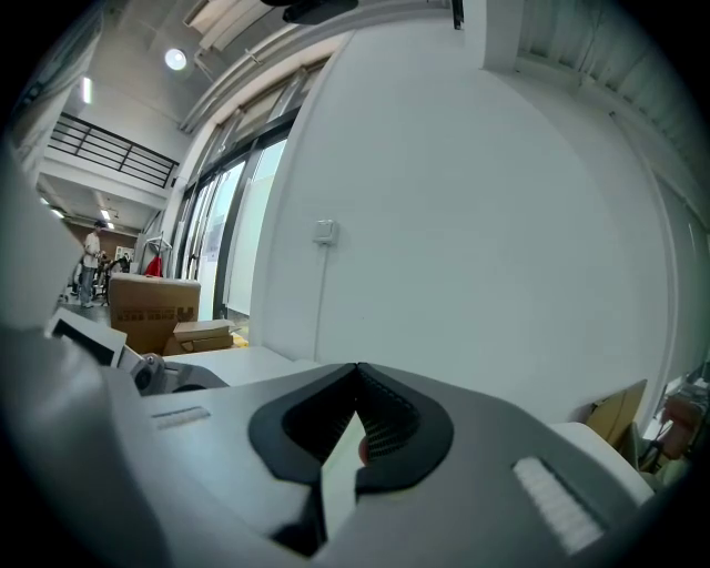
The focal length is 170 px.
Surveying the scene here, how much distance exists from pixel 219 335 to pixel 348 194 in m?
0.831

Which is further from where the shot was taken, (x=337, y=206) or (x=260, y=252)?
(x=260, y=252)

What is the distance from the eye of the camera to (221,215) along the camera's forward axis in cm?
149.2

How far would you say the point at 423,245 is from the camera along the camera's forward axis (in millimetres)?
490

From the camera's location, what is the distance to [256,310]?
0.687 m

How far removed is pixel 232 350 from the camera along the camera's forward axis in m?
0.546

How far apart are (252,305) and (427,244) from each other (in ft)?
2.520

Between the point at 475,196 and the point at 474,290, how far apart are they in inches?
11.78

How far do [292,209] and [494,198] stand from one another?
0.785 metres

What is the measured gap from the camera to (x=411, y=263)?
0.500m

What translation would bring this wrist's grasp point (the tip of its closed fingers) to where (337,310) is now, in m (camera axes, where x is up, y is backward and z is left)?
(-0.047, -0.464, 0.061)

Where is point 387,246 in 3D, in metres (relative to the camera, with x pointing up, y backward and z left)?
(0.112, -0.531, -0.098)

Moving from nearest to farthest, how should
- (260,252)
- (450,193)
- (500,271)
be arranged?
(500,271) < (450,193) < (260,252)

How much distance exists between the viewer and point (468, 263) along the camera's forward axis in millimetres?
438

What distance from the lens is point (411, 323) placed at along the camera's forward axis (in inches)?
18.95

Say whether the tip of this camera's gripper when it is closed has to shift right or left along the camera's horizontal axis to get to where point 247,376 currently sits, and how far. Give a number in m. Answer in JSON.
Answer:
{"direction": "left", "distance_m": 0.319}

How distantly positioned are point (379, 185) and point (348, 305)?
0.443m

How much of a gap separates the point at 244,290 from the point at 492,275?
1.598m

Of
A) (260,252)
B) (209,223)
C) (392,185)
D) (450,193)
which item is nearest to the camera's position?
(450,193)

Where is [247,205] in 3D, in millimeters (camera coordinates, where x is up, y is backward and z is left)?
(731, -1372, 1059)

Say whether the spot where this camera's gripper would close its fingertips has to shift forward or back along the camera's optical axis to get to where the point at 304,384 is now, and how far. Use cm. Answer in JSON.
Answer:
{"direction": "back", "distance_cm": 2.8}

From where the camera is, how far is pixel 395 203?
1.743ft

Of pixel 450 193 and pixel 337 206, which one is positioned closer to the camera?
pixel 450 193

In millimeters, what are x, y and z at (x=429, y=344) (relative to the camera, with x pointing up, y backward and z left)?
(-187, -455, -214)

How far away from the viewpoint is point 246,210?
1.369m

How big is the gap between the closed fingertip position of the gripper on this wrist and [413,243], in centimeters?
46.8
